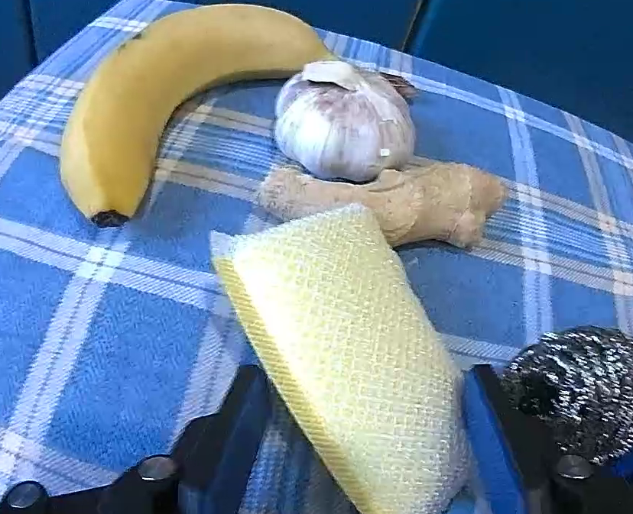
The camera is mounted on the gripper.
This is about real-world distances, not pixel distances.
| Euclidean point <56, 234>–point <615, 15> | 581 mm. |
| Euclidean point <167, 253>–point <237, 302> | 49 mm. |
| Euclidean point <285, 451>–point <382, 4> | 410 mm. |
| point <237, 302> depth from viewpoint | 114 mm. |
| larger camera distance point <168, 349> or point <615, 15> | Point <615, 15>. |
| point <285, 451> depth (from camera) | 120 mm. |
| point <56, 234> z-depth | 146 mm. |
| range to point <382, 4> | 399 mm. |
